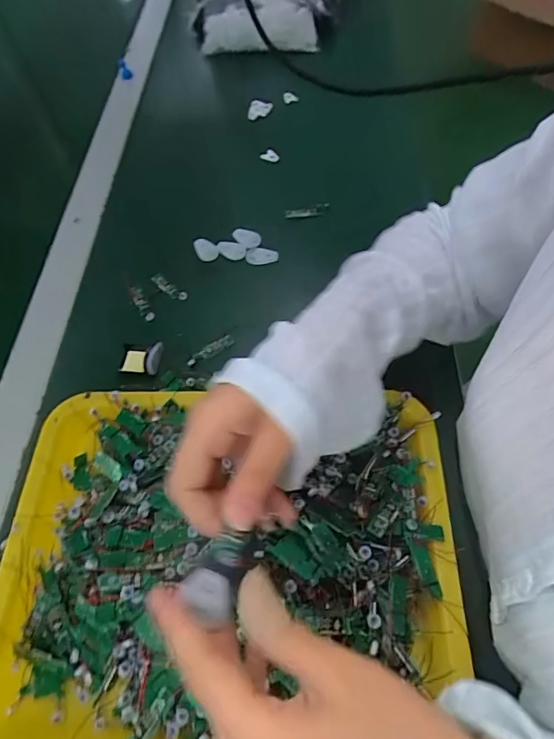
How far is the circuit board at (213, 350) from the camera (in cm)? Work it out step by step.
Edge pixels: (187, 365), (232, 337)
Real span ≈ 5.3 cm
Span in pixels = √((232 - 187)² + (365 - 337)²) = 53 px
Focal length ≈ 460 px
Depth = focal length × real span / span in pixels = 460 × 5.3 / 53 = 46.0 cm
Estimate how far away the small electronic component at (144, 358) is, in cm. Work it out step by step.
Edge pixels: (123, 358), (161, 358)
Real span ≈ 3.8 cm
Span in pixels = 161 - 123 = 38 px
Depth = focal length × real span / span in pixels = 460 × 3.8 / 38 = 46.0 cm
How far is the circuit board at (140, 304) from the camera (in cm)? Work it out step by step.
Edge pixels: (131, 286), (152, 321)
Real span ≈ 4.4 cm
Span in pixels = √((152 - 131)² + (321 - 286)²) = 41 px
Depth = focal length × real span / span in pixels = 460 × 4.4 / 41 = 49.4 cm
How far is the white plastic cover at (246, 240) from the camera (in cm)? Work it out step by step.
Edge pixels: (232, 237), (261, 237)
Real span ≈ 3.4 cm
Span in pixels = 261 - 232 = 29 px
Depth = focal length × real span / span in pixels = 460 × 3.4 / 29 = 53.9 cm
